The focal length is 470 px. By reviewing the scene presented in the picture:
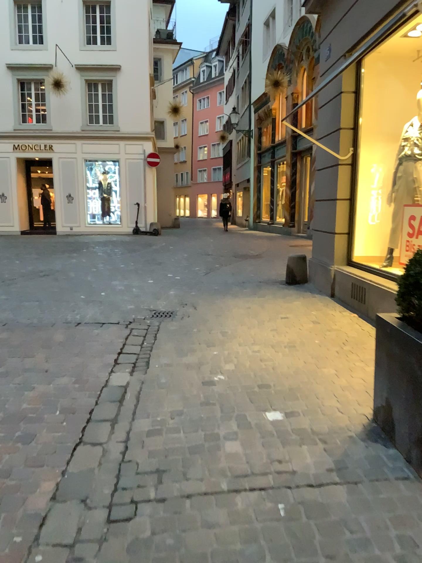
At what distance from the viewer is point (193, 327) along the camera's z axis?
4453 mm

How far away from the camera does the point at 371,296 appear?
4785 millimetres

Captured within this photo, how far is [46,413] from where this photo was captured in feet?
8.88

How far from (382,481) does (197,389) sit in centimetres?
133

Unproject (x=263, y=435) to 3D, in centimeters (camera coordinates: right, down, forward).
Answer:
(28, 83, 242)

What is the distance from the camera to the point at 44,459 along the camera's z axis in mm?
2248

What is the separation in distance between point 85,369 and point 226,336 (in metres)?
1.30

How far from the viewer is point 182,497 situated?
196cm

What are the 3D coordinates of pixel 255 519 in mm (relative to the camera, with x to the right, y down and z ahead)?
(174, 942, 1809)

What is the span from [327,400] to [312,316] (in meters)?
1.97

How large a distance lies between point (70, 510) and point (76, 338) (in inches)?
92.7

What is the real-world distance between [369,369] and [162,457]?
1.72 meters

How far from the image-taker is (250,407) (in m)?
2.76

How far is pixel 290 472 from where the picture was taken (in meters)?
2.09

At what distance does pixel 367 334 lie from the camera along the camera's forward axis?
4137 mm

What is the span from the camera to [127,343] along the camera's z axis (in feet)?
13.2

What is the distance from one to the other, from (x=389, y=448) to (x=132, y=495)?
4.05 ft

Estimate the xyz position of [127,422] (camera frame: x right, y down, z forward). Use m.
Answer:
(-0.46, 0.82, 2.62)
